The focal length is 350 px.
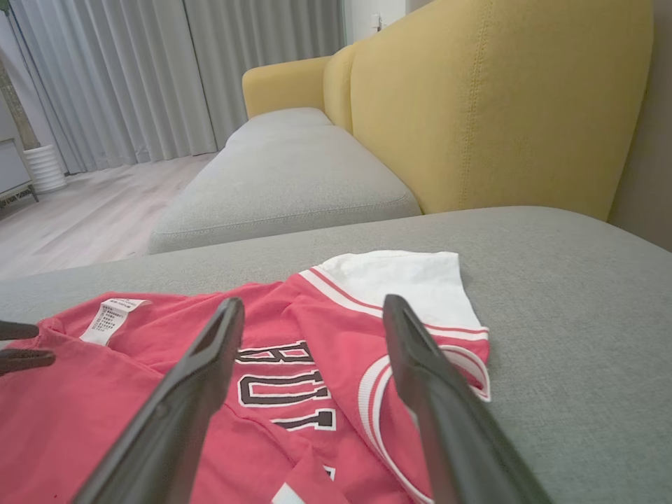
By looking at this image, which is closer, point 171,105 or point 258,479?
point 258,479

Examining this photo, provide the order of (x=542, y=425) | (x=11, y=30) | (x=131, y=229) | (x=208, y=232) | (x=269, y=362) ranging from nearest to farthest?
(x=542, y=425)
(x=269, y=362)
(x=208, y=232)
(x=131, y=229)
(x=11, y=30)

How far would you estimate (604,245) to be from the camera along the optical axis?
14.74 inches

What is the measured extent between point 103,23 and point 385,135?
362.8 cm

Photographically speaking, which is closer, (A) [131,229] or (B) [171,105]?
(A) [131,229]

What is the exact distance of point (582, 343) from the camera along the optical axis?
243mm

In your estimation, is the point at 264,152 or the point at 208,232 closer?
the point at 208,232

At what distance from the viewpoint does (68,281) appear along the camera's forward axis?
39.8 cm

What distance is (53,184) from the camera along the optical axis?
9.636 feet

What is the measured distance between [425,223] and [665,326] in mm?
254

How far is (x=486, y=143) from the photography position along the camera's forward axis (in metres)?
0.589

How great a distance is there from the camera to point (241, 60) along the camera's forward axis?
3478mm

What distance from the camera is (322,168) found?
853mm

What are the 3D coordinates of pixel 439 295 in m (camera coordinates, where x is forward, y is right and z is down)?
(0.293, 0.085, 0.036)

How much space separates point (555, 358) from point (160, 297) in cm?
31.2

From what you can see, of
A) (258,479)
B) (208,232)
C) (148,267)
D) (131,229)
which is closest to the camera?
(258,479)

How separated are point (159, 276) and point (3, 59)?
12.958 feet

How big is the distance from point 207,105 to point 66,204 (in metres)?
1.782

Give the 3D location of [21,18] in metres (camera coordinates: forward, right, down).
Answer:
(2.986, -2.905, -2.180)

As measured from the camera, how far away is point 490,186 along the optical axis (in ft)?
2.034

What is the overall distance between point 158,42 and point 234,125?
1002mm

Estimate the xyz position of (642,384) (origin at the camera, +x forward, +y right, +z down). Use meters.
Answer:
(0.211, 0.186, 0.081)

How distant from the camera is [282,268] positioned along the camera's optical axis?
1.184 feet
